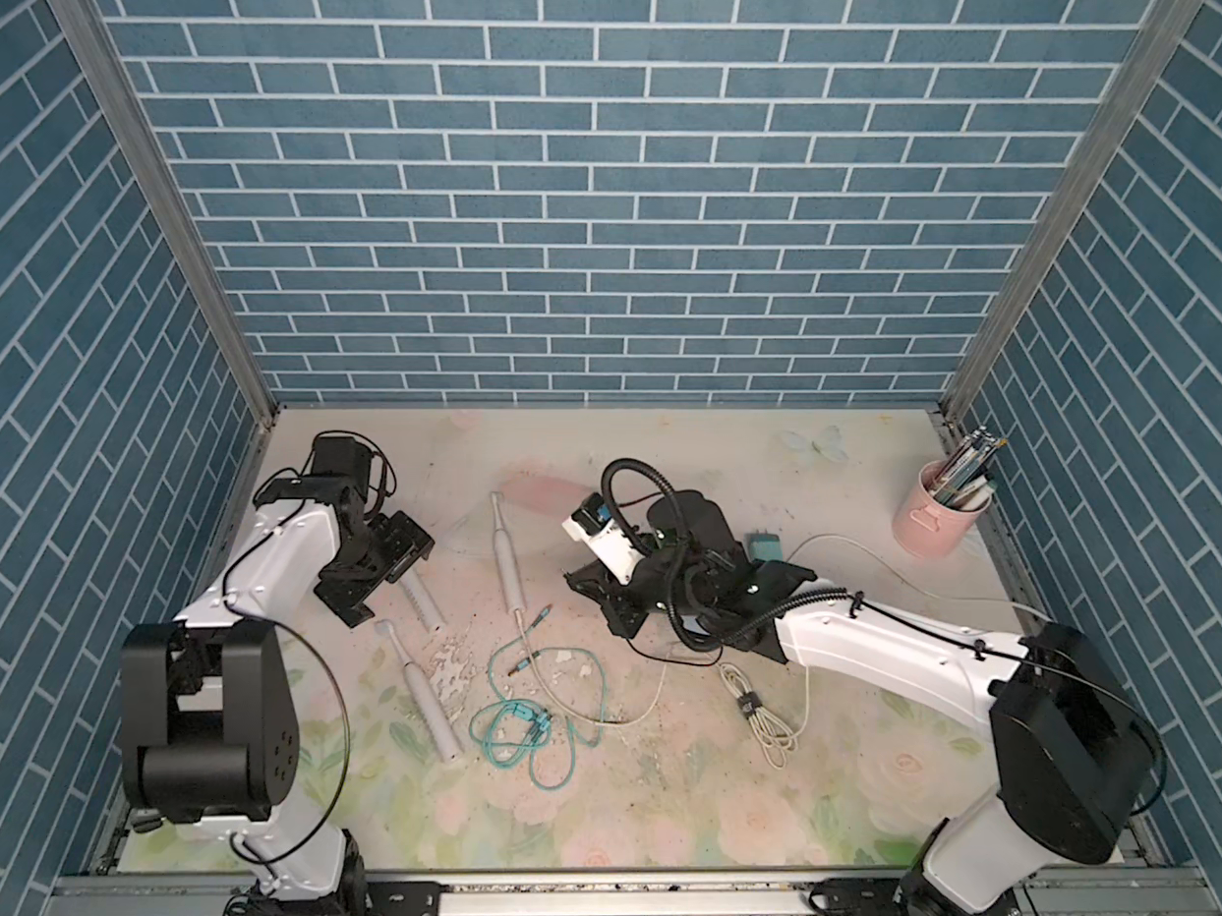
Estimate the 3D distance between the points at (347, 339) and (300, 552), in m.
0.675
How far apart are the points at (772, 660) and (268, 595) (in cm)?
41.6
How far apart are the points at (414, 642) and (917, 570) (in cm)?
71.4
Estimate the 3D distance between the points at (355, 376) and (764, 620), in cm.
88.4
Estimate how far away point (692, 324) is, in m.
1.139
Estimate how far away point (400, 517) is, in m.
0.876
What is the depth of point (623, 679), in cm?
92.7
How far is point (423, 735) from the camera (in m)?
0.879
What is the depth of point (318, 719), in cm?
89.1
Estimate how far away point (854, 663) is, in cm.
56.5
